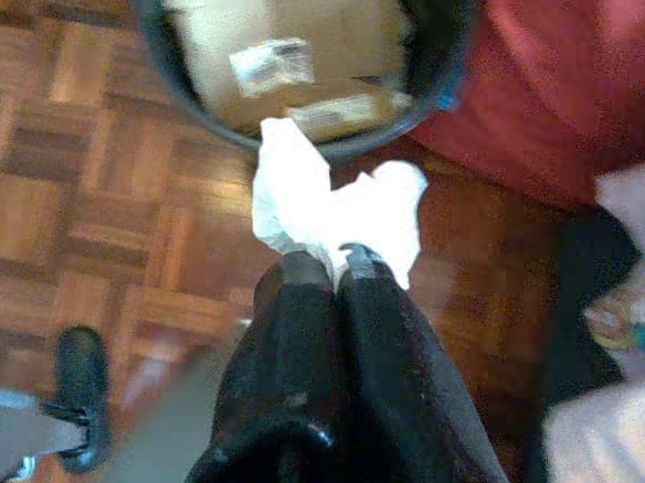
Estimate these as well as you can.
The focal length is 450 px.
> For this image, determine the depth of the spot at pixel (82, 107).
Around 65.0 cm.
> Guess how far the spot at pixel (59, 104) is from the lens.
I'd estimate 65.0 cm.
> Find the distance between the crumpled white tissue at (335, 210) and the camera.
Approximately 9.9 cm.
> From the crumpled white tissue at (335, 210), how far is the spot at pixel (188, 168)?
About 59.2 cm.
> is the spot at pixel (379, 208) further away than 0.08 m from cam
Yep.
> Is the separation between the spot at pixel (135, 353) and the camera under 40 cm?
Nope.
